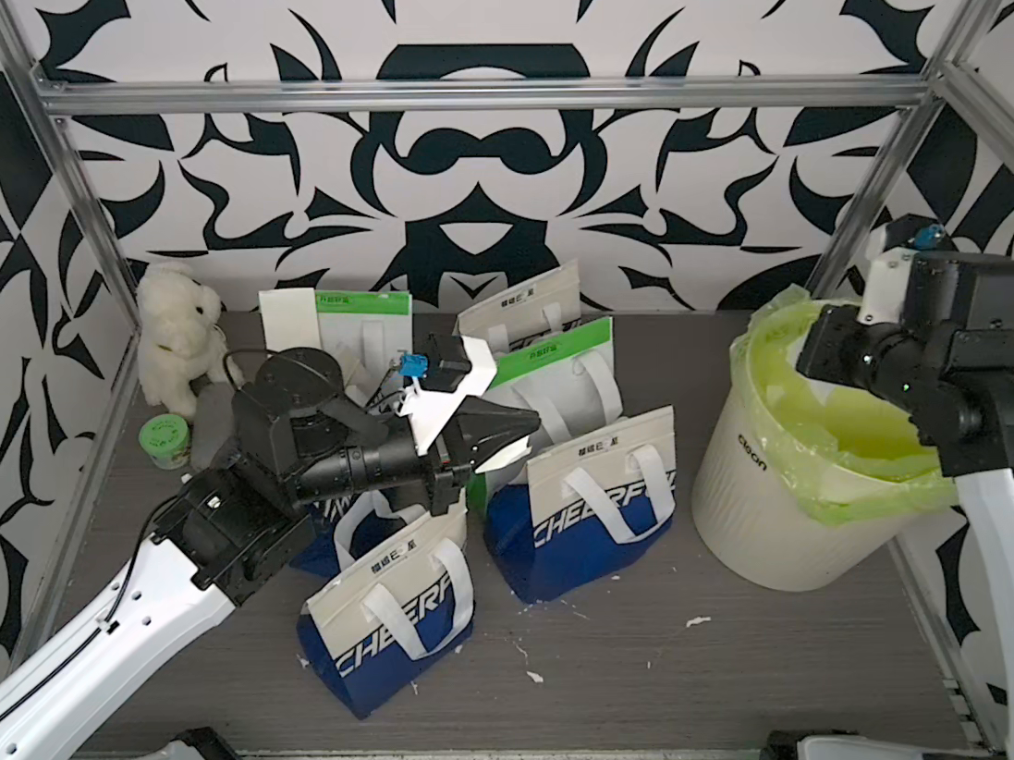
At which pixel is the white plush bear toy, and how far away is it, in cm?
(182, 338), 97.5 cm
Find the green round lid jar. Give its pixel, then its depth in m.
(165, 442), 1.008 m
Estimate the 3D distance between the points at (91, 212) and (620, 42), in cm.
82.0
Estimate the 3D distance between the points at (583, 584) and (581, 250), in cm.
58.3
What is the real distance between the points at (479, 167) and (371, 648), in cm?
71.2
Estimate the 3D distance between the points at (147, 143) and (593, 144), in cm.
66.2
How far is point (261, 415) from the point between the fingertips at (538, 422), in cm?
23.1
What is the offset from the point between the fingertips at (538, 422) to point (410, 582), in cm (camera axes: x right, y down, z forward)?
-11.0, 16.6, 13.3
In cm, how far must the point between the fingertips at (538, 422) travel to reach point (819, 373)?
25.5
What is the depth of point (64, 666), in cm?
41.6
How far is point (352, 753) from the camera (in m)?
0.80
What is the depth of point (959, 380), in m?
0.44
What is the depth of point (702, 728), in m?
0.82
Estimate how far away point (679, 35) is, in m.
0.91
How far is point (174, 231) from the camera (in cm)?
115.6
